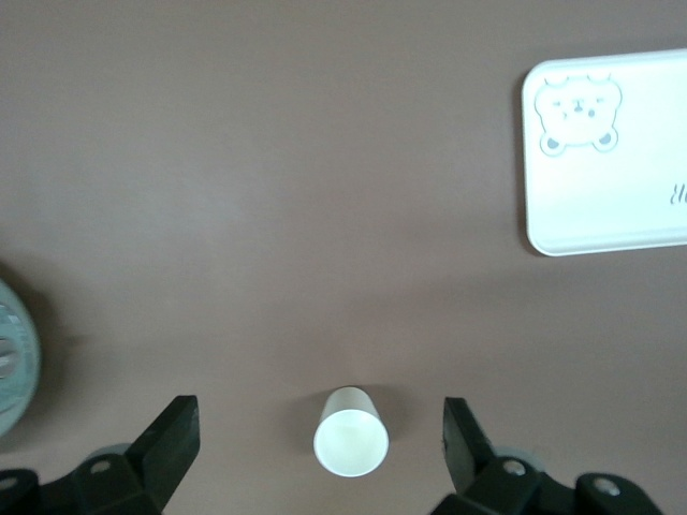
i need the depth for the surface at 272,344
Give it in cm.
51.2 centimeters.
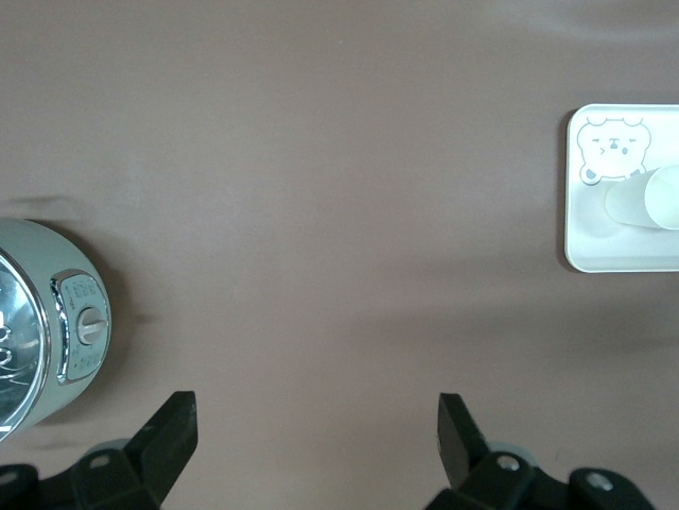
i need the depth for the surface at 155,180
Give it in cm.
52.2 centimeters.
